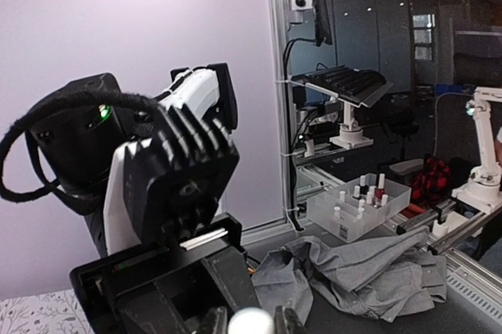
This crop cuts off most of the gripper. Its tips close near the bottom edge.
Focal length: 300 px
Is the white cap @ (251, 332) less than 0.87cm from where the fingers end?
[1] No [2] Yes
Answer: [1]
